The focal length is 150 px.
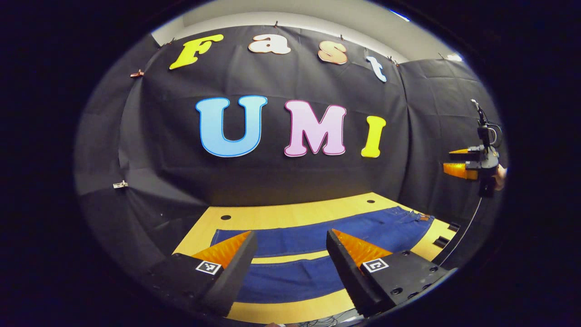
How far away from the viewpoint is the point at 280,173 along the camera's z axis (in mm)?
724

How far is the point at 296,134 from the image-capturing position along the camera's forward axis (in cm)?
68.7

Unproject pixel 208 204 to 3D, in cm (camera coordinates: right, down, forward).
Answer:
(-45.6, 24.1, 68.8)

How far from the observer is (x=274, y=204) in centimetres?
77.4

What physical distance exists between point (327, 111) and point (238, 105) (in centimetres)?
44.7

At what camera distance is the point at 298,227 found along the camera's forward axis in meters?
0.547

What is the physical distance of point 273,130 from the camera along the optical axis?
2.155ft

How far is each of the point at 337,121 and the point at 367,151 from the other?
0.983 ft

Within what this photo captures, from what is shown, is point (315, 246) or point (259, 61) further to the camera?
point (259, 61)

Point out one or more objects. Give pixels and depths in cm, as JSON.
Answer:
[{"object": "cuffs", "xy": [227, 234], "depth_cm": 48.0}, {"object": "desk", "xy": [290, 213], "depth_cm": 68.5}]

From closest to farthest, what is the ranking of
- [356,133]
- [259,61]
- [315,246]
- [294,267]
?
[294,267]
[315,246]
[259,61]
[356,133]

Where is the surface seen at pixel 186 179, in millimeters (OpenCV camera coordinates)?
(-528, 74, 598)

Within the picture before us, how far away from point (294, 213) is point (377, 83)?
3.582 ft

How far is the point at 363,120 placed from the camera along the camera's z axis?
0.752m

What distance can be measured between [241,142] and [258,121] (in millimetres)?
131

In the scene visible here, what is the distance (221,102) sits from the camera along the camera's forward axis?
1.841 feet

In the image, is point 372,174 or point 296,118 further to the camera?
point 372,174

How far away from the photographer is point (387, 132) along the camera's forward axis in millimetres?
808
